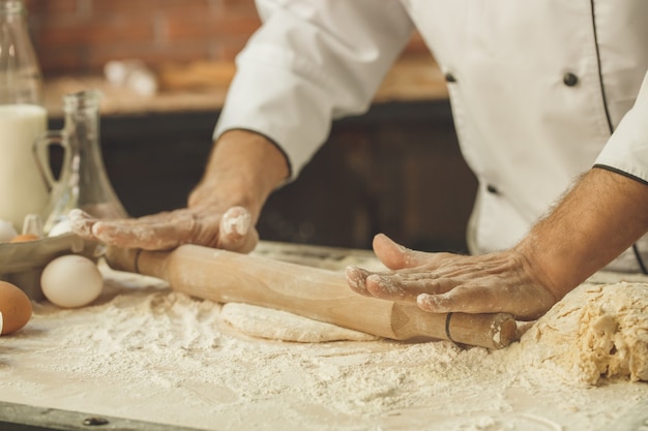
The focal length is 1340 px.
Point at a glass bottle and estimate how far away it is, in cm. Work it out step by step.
Pixel: (78, 164)
Edge pixels: (77, 92), (79, 208)
Apparent size = sqrt((79 - 77)^2 + (208 - 92)^2) = 116 px
Physical size ≈ 12.6 cm
Distance from the camera = focal length * physical size / apparent size = 1340 * 12.6 / 116 = 145.6 cm
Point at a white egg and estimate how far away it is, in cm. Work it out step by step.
Pixel: (71, 281)
Edge pixels: (40, 281), (102, 280)
Apparent size = sqrt((102 - 40)^2 + (281 - 280)^2) = 62 px
Physical size ≈ 6.1 cm
Distance from the camera = focal length * physical size / apparent size = 1340 * 6.1 / 62 = 131.8 cm
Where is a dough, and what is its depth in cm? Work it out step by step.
Pixel: (285, 326)
Edge pixels: (221, 313), (376, 338)
Apparent size = sqrt((376 - 221)^2 + (338 - 313)^2) = 157 px
Physical size ≈ 14.6 cm
Distance from the camera = focal length * physical size / apparent size = 1340 * 14.6 / 157 = 124.6 cm
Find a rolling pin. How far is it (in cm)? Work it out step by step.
Pixel: (307, 294)
Edge pixels: (106, 253), (516, 337)
Apparent size = sqrt((516 - 106)^2 + (337 - 253)^2) = 419 px
Physical size ≈ 39.4 cm
Distance from the camera = focal length * physical size / apparent size = 1340 * 39.4 / 419 = 126.0 cm
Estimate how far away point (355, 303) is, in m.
1.22
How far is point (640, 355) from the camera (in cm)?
111.8
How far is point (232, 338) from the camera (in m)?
1.24
